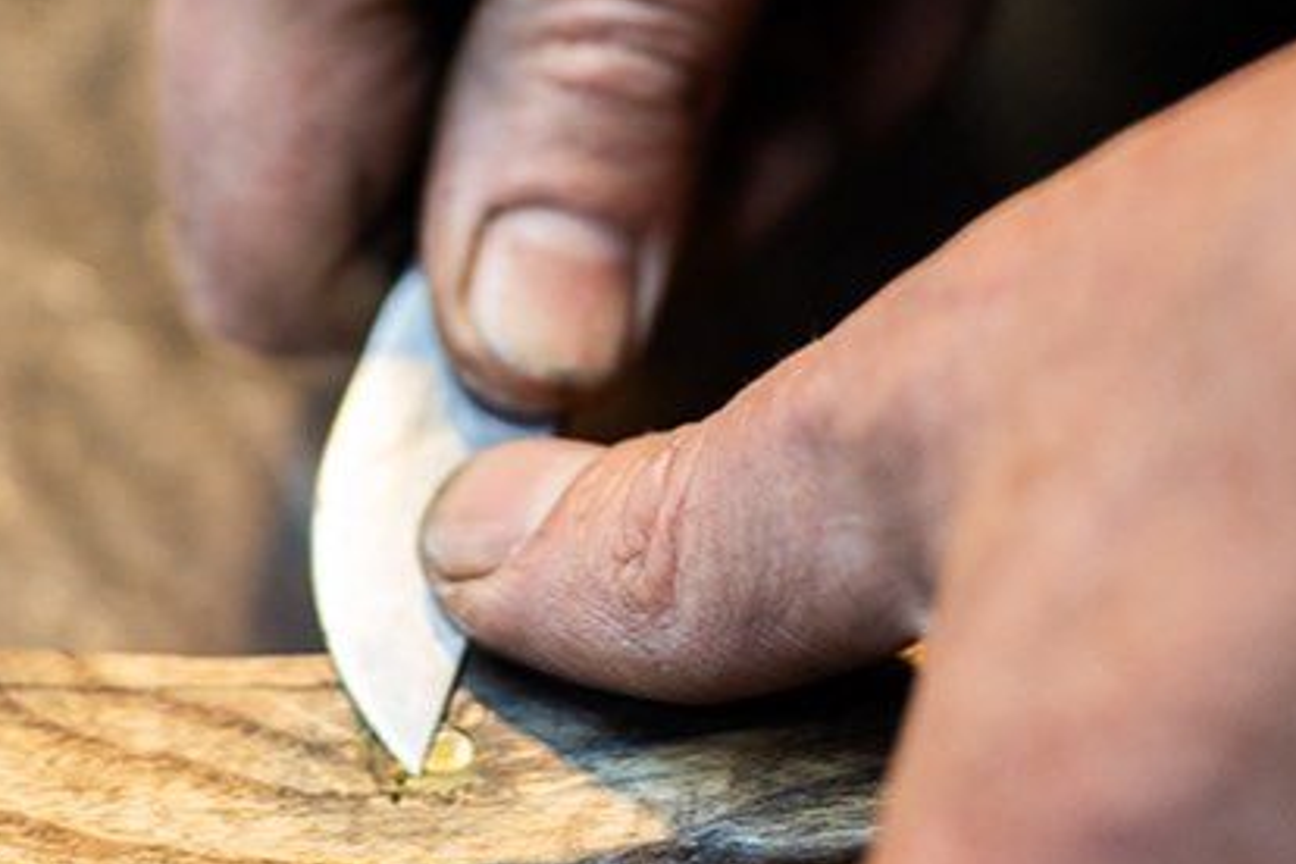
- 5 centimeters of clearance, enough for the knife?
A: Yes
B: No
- A
